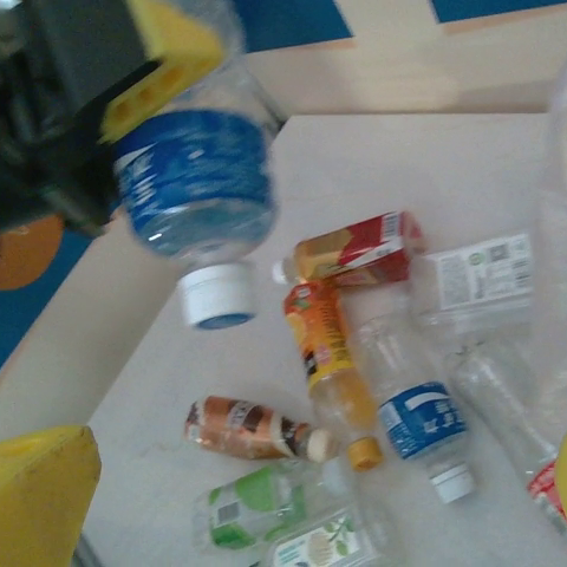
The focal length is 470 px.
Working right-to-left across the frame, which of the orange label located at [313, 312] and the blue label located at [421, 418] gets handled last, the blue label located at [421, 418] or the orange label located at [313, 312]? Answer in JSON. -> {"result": "the orange label"}
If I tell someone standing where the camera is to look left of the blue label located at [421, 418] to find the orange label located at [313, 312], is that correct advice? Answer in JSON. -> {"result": "yes"}
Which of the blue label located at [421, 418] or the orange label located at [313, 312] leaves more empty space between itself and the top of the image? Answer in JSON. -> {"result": "the blue label"}
